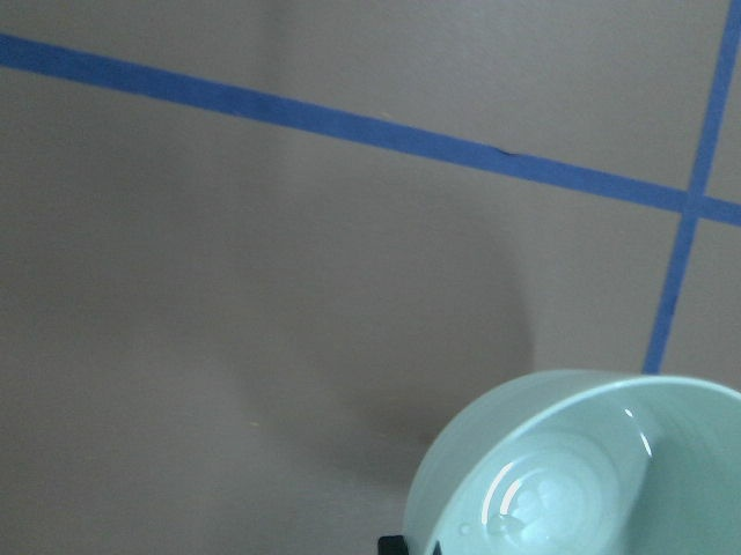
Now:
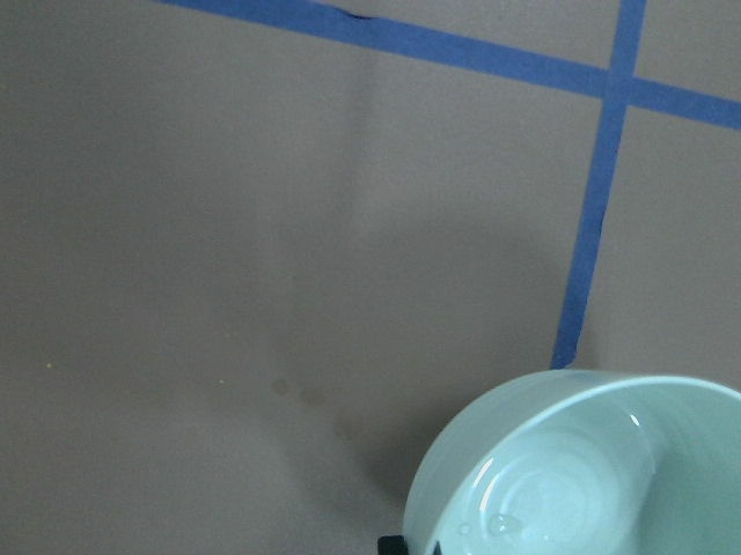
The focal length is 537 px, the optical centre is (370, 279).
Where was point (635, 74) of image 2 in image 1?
[706, 194]
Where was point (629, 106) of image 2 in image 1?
[700, 219]
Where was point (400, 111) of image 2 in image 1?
[530, 223]
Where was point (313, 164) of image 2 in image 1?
[464, 263]
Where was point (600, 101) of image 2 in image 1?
[678, 214]
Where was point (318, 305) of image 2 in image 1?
[459, 371]
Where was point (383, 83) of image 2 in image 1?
[520, 202]
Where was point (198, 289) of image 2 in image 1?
[371, 358]
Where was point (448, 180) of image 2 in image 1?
[563, 275]
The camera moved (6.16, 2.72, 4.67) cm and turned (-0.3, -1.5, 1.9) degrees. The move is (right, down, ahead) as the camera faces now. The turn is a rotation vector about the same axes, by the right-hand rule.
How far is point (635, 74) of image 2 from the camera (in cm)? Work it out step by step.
Same point in image 1: (706, 194)
Lens distortion: small
Without the rotation = (706, 194) rotated by (0.3, 1.5, -1.9) degrees = (723, 178)
Parallax in y = 178 - 74 = 104 px
Pixels from centre = 178 - 279 = -101 px
Depth = (focal length × move down - pixels from centre × move ahead) / parallax = (537 × 2.72 - (-101) × 4.67) / 104 = (1460.64 - (-471.67)) / 104 = 1932.31 / 104 = 18.6 cm
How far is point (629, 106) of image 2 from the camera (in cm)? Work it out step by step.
Same point in image 1: (700, 219)
Lens distortion: small
Without the rotation = (700, 219) rotated by (0.3, 1.5, -1.9) degrees = (718, 204)
Parallax in y = 204 - 106 = 98 px
Pixels from centre = 204 - 279 = -75 px
Depth = (focal length × move down - pixels from centre × move ahead) / parallax = (537 × 2.72 - (-75) × 4.67) / 98 = (1460.64 - (-350.25)) / 98 = 1810.89 / 98 = 18.5 cm
